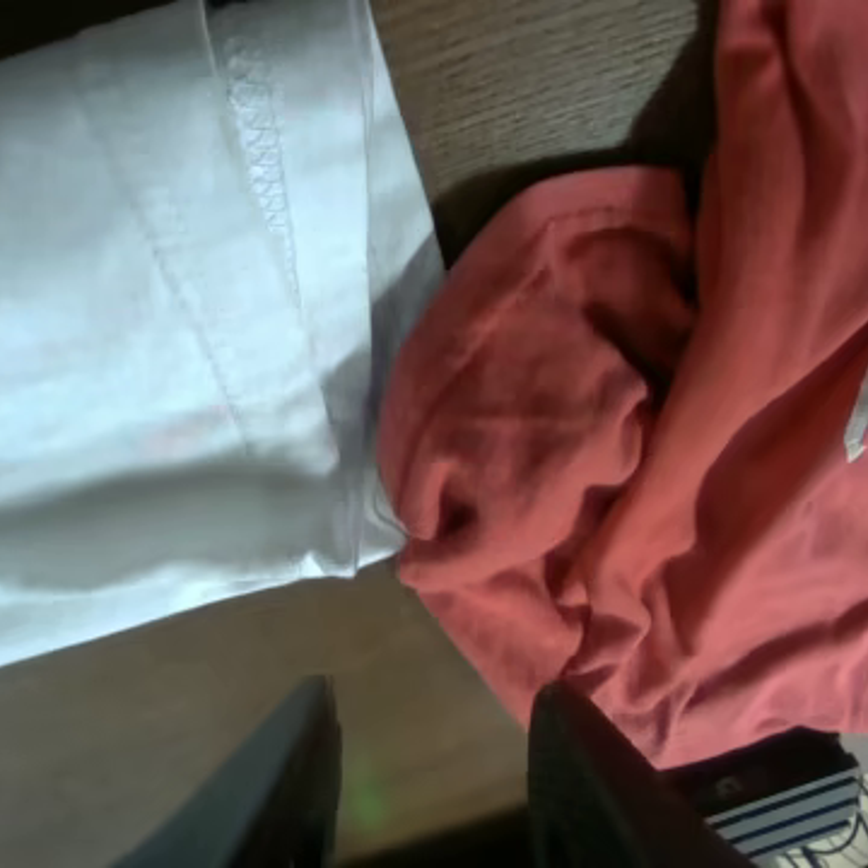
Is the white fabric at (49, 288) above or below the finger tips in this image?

above

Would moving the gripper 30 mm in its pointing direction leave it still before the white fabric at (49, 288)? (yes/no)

yes

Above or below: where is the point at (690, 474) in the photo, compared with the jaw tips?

above

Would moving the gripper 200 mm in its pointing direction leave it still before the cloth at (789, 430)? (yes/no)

no

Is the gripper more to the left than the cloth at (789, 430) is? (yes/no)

yes

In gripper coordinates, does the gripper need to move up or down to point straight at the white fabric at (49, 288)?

up

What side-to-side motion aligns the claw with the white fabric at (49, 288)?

left by 64 mm

